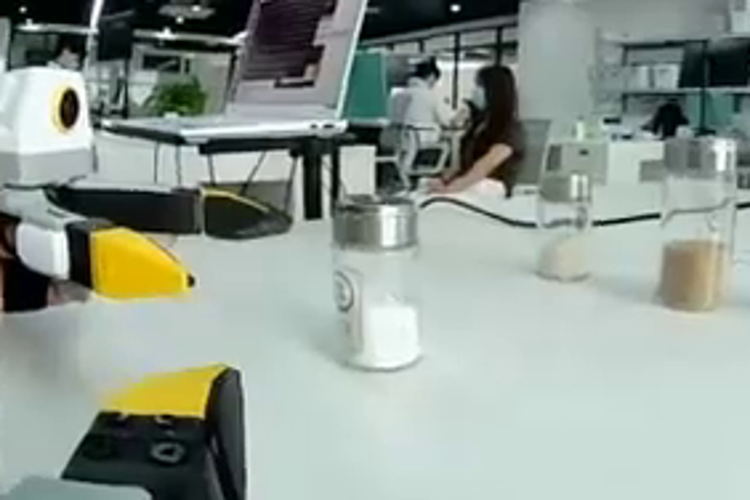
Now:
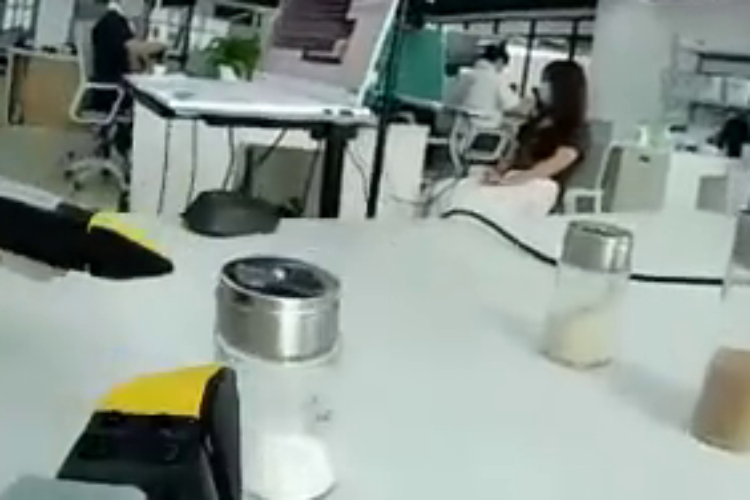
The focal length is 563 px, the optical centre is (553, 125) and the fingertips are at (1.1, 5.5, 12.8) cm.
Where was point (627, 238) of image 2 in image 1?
[589, 176]
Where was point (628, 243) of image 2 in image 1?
[588, 184]
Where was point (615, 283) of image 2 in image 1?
[583, 217]
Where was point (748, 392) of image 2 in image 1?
[696, 265]
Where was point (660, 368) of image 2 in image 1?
[626, 272]
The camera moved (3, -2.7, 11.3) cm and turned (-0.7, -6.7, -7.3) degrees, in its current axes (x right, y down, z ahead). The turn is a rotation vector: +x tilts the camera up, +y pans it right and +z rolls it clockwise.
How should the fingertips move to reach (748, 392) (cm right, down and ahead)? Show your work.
Same point in image 1: (696, 265)
Lens distortion: too large to triangulate
Estimated depth ≈ 24.2 cm
Right of the camera ≈ 9.6 cm
Down from the camera ≈ 13.1 cm
From the fingertips = (right, down, depth) − fingertips = (9.6, 13.1, 24.2) − (1.1, 5.5, 12.8) = (8.5, 7.6, 11.4) cm
If I closed now, would that point be between the fingertips? no
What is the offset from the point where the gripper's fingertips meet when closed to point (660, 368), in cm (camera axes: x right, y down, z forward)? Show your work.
Same point in image 1: (626, 272)
Lens distortion: too large to triangulate
Estimated depth ≈ 34.2 cm
Right of the camera ≈ 7.1 cm
Down from the camera ≈ 16.0 cm
From the fingertips = (right, down, depth) − fingertips = (7.1, 16.0, 34.2) − (1.1, 5.5, 12.8) = (6.0, 10.5, 21.4) cm
If I closed now, would that point be between the fingertips? no
